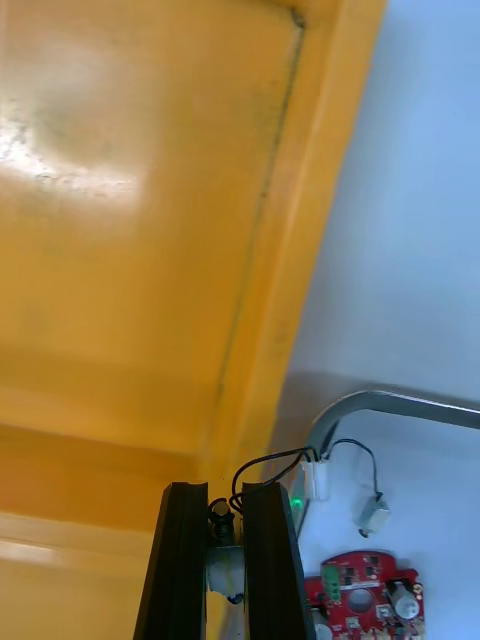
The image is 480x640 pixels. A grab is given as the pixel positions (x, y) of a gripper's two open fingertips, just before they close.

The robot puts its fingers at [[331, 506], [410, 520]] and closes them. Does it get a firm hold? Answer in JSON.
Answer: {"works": true}

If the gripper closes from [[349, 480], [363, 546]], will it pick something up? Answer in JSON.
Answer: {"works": false, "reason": "slips"}

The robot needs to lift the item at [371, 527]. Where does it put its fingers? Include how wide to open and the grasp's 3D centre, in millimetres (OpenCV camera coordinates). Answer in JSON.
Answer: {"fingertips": [[351, 504], [391, 517]], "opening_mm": 33, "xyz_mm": [100, 141, 274]}

